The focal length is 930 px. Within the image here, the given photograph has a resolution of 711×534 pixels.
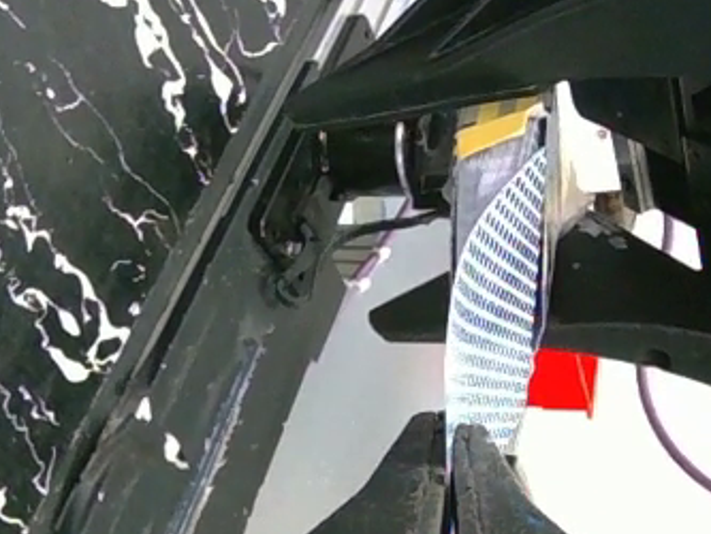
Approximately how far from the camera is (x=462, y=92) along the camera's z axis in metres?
0.208

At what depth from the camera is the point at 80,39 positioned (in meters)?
0.417

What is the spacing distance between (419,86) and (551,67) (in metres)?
0.031

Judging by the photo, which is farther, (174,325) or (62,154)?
(174,325)

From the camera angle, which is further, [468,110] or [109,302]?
[109,302]

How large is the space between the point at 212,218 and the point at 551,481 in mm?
715

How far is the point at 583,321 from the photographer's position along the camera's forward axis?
234 millimetres

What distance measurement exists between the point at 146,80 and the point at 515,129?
308mm

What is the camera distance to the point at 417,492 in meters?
0.104

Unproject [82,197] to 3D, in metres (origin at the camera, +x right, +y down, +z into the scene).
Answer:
(-0.117, -0.029, 0.419)

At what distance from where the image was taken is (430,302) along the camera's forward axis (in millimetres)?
262

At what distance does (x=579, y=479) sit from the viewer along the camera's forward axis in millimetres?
1179

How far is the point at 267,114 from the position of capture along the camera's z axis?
0.551 m

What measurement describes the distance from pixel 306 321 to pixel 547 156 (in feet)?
1.343

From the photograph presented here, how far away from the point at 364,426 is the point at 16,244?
0.343 m

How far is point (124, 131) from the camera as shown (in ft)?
1.454

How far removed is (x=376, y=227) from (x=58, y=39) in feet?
0.779

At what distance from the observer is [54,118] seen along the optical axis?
0.405 meters

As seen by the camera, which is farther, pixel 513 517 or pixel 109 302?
pixel 109 302

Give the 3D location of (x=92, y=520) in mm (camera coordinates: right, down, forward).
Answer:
(-118, 116, 430)

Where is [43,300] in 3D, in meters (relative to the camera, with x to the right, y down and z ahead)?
(-0.128, 0.014, 0.401)

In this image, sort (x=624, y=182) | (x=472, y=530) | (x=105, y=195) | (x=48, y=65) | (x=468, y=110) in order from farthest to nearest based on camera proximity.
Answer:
1. (x=105, y=195)
2. (x=48, y=65)
3. (x=624, y=182)
4. (x=468, y=110)
5. (x=472, y=530)

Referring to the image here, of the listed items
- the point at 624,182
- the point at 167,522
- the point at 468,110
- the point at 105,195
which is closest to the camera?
the point at 468,110
